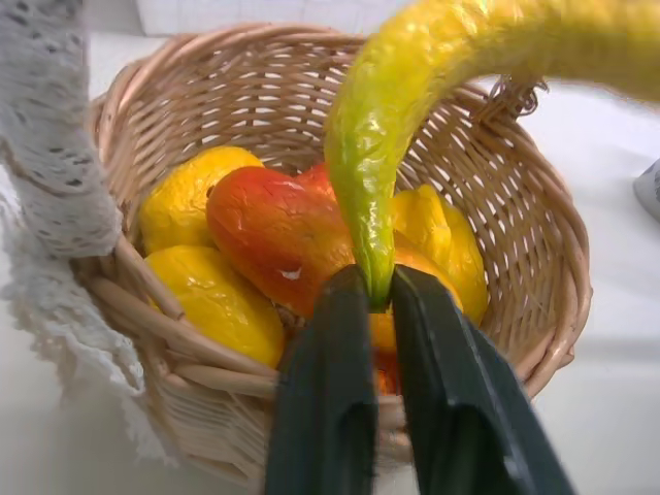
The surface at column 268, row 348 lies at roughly 15 cm from the camera.
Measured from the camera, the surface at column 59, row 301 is 9 cm away.
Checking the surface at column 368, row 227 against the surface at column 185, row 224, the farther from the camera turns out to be the surface at column 185, row 224.
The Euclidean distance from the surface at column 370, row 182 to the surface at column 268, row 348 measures 9 cm.
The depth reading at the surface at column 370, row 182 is 9 cm.
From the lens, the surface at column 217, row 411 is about 11 cm away.
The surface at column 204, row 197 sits 18 cm from the camera.
